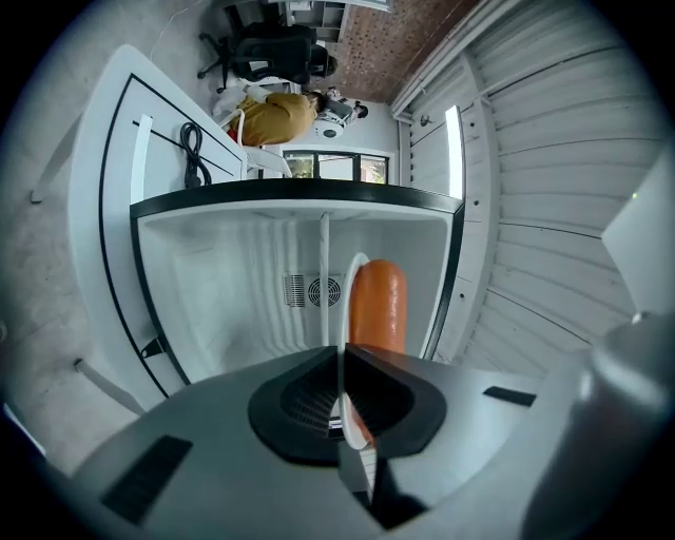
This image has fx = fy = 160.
How much distance separates the camera from the round fan vent @ [313, 291], in centimetres?
38.0

Which sits in front relative to the camera, pixel [424, 186] or pixel [439, 240]?
pixel [439, 240]

Quick one: depth of pixel [203, 196], in centimetres?
12.8

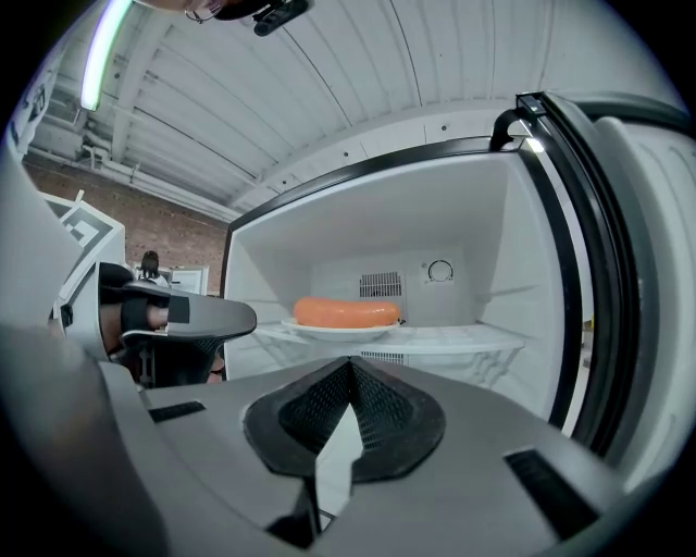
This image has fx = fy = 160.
How much distance separates the camera from pixel [437, 317], in centimetres?
27.1

Which sits in front relative to the camera, pixel [322, 254] or pixel [462, 296]?
pixel [462, 296]

Quick one: depth of pixel [485, 294], in centimetres?
18.4

